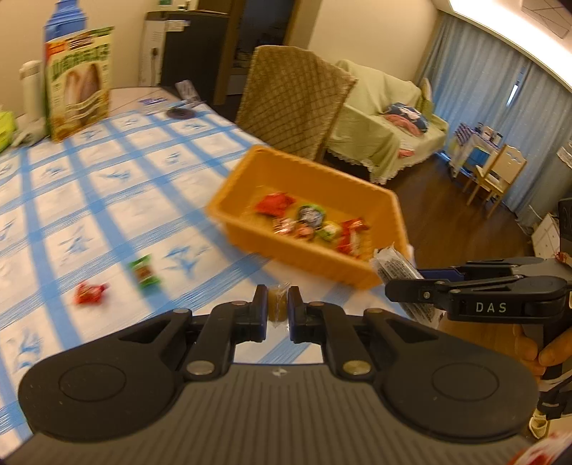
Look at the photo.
The width across the red candy at (275,204) works out to 1.5 in.
